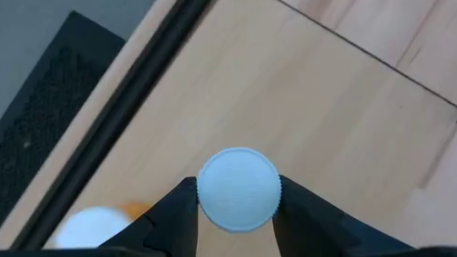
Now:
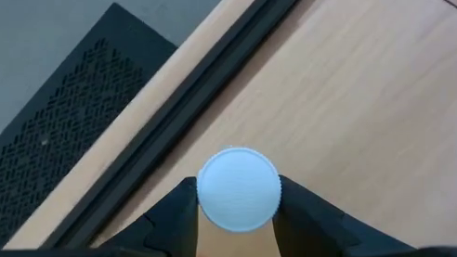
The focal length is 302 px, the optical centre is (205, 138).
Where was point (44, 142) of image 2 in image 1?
[25, 145]
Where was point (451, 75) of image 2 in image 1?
[297, 63]
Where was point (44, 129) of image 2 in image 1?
[24, 133]
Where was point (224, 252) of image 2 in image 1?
[153, 203]
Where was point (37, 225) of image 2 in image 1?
[25, 205]
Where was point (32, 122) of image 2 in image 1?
[12, 129]
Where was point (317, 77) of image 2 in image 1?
[206, 74]
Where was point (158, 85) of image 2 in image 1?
[102, 90]
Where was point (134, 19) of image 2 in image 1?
[92, 23]
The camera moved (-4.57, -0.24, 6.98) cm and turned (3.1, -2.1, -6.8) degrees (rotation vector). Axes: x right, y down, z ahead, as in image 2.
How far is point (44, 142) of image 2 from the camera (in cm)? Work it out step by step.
In image 1: (25, 145)
Lens distortion: small
With the camera's turn undone = (25, 145) rotated by (-3.1, 2.1, 6.8) degrees = (39, 141)
Parallax in x = 39 − 44 = -5 px, too small to triangulate
Depth by eye ≈ 50.9 cm
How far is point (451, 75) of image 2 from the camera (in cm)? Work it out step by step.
In image 1: (297, 63)
Lens distortion: small
With the camera's turn undone = (297, 63) rotated by (-3.1, 2.1, 6.8) degrees = (315, 91)
Parallax in x = 315 − 451 = -136 px
Pixels from centre = 315 − 205 = 110 px
Depth = (focal length × move right − pixels from centre × move ahead) / parallax = (302 × (-4.57) − 110 × 6.98) / (-136) = (-1380.14 − 767.8) / (-136) = -2147.94 / (-136) = 15.8 cm
